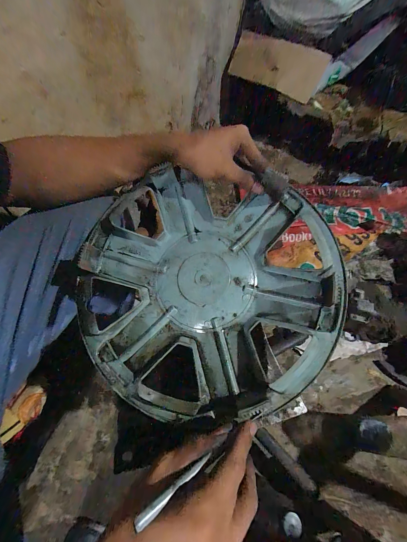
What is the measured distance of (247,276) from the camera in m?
0.313

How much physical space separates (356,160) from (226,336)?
1271 millimetres

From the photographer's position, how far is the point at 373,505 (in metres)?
0.562

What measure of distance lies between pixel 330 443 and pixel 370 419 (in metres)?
0.125

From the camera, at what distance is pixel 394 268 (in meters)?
0.868

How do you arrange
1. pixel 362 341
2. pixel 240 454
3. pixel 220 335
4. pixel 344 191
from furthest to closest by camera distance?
pixel 344 191
pixel 362 341
pixel 220 335
pixel 240 454

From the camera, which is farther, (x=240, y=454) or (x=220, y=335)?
(x=220, y=335)

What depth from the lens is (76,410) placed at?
61.0 cm

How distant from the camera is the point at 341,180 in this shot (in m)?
1.194

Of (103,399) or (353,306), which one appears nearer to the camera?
(103,399)

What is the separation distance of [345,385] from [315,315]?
597 mm

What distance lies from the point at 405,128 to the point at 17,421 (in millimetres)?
1602

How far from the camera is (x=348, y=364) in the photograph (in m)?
0.720

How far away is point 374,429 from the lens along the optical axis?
56.3 cm

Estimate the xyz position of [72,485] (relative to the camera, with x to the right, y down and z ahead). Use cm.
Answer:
(-31.8, 52.4, 53.8)

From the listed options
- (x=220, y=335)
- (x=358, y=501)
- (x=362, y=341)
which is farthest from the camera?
(x=362, y=341)

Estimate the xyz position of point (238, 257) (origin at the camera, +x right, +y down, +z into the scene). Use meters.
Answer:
(0.051, -0.020, 0.324)

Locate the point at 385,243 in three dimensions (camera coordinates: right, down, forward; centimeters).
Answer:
(79.8, -12.2, 96.7)

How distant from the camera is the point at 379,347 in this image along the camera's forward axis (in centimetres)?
73.9

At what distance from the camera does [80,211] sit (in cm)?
33.4

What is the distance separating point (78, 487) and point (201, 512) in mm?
607

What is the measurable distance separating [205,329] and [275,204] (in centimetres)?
20.8

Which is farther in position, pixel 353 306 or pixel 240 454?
pixel 353 306
